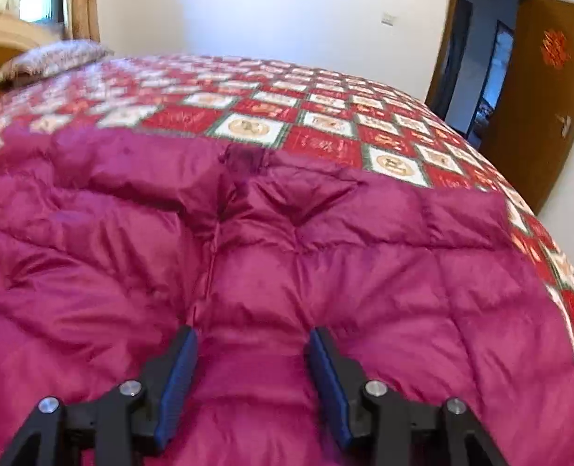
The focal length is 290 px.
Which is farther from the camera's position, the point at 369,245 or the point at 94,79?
the point at 94,79

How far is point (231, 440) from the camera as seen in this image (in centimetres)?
7.1

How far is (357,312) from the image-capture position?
12.6cm

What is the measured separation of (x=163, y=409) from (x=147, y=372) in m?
0.02

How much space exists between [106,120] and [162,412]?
17.28 inches

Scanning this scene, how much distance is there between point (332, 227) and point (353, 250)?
2.1cm

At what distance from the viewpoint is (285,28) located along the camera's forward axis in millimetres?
1585

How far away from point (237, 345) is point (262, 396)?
30 mm

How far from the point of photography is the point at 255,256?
144 mm

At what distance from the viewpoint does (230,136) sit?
32.7 centimetres

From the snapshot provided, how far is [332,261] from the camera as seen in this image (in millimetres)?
146

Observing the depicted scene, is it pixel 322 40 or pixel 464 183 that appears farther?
pixel 322 40

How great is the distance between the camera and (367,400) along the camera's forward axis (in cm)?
6.7

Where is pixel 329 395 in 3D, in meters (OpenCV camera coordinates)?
(0.015, 0.050, 0.078)

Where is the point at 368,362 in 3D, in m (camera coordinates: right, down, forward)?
(0.034, 0.051, 0.104)

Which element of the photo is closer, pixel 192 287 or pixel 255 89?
pixel 192 287

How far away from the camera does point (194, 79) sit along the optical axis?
590mm

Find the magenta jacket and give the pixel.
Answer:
[258, 270]
